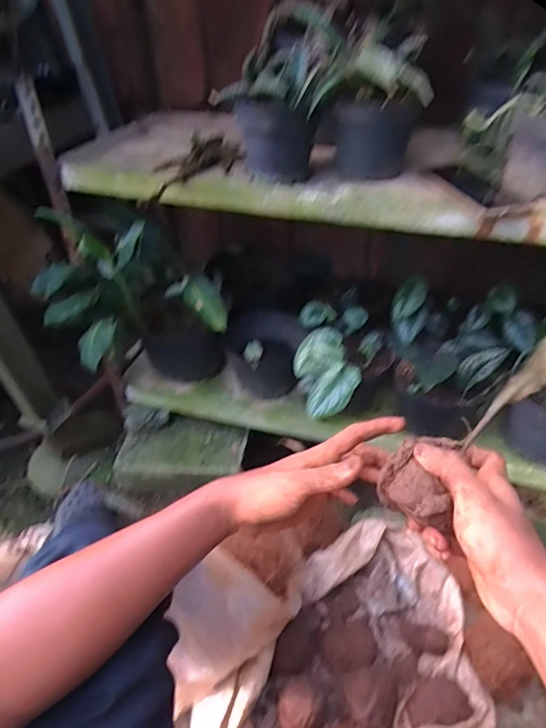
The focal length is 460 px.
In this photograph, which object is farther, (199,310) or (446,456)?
(199,310)

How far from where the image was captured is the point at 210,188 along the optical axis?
695 mm

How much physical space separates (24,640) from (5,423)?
1.069m

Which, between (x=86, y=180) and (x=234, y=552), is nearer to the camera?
(x=234, y=552)

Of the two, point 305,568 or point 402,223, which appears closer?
point 402,223

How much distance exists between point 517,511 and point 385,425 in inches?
5.48

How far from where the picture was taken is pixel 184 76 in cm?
105.6

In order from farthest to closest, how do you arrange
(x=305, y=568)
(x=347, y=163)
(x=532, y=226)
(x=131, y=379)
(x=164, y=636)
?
(x=131, y=379) > (x=305, y=568) > (x=347, y=163) > (x=532, y=226) > (x=164, y=636)

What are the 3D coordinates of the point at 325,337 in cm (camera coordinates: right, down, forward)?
(9.0, -4.4, 78.8)

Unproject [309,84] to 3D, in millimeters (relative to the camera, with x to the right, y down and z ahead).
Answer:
(45, -346, 589)

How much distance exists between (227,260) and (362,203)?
526 mm

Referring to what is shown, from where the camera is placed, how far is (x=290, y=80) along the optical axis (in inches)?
22.99

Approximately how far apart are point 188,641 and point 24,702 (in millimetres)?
364

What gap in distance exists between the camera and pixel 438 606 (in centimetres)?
76.2

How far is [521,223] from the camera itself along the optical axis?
574mm

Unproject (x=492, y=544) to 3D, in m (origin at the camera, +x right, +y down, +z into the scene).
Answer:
(0.142, 0.116, 0.293)

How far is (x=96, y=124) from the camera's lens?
3.771ft

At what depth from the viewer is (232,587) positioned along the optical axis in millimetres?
624

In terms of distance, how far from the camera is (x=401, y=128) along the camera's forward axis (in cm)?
63.0

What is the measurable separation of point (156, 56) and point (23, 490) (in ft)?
3.184

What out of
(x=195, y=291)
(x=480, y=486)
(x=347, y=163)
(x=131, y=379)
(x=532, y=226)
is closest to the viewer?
(x=480, y=486)

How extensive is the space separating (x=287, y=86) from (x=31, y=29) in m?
0.362

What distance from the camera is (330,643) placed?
0.733m
